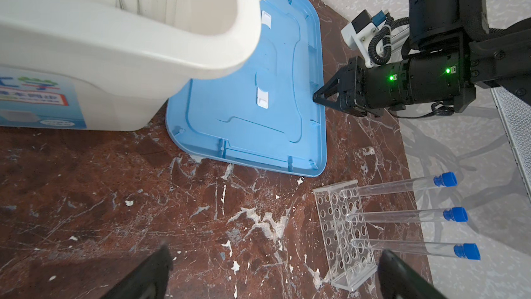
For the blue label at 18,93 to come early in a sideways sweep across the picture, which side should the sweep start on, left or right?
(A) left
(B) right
(A) left
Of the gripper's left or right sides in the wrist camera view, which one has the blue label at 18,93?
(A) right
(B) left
(B) left
